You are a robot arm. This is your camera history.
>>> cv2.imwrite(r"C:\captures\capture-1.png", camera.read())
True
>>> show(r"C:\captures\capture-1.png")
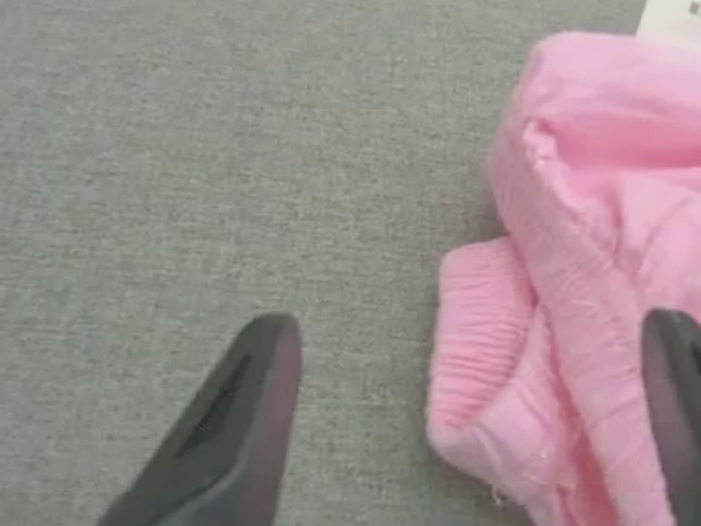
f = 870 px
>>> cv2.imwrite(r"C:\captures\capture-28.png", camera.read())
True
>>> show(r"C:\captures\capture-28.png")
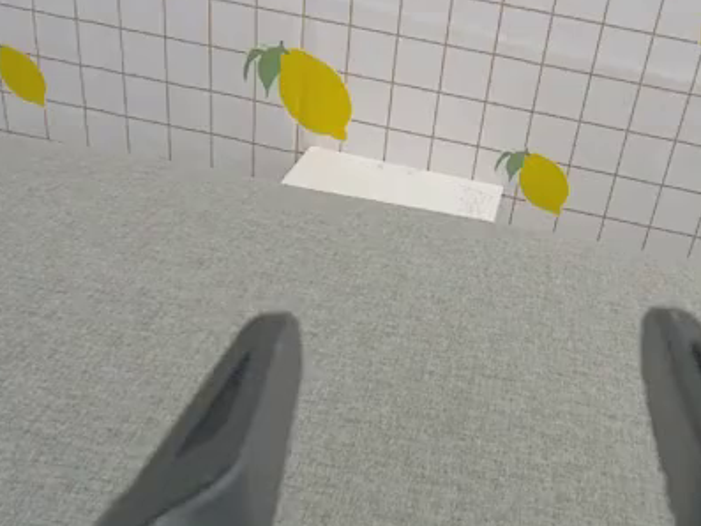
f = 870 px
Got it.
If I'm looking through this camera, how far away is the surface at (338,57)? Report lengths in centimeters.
Roughly 82.5 centimetres from the viewpoint.

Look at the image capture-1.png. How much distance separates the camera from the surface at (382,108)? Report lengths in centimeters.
Close to 24.3 centimetres.

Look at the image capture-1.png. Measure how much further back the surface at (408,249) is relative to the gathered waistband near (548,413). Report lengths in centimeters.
5.4 centimetres behind.

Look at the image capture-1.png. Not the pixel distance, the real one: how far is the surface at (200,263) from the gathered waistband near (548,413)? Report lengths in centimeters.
Roughly 8.8 centimetres in a straight line.

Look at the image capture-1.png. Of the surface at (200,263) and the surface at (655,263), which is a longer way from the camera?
The surface at (200,263) is further.

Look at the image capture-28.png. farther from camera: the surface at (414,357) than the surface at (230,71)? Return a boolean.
False

